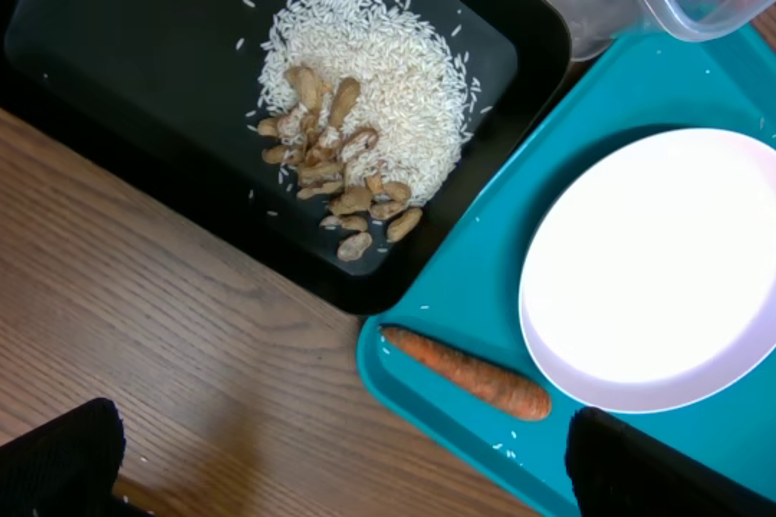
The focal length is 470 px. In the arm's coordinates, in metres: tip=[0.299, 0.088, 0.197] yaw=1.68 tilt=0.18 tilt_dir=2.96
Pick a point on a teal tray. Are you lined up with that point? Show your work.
Teal tray: at (663, 85)
Going straight down, the gripper lands at: (329, 224)
Gap right in the picture: about 0.197 m
Gap up in the picture: about 0.082 m
Picture right, in the arm's axes = (cos(yaw), sin(yaw)) = (cos(1.68), sin(1.68)) = (-0.109, 0.994)
Picture up, in the arm's axes = (-sin(yaw), cos(yaw)) = (-0.994, -0.109)
Move = gap right * picture right + gap up * picture up = 0.197 * (-0.109, 0.994) + 0.082 * (-0.994, -0.109) = (-0.103, 0.187) m
Goal = tip + move = (0.299, 0.088) + (-0.103, 0.187) = (0.196, 0.275) m
Length of the move = sqrt((-0.103)^2 + 0.187^2) = 0.213 m
Lined up (within 0.02 m)? 0.213 >= 0.02, so no
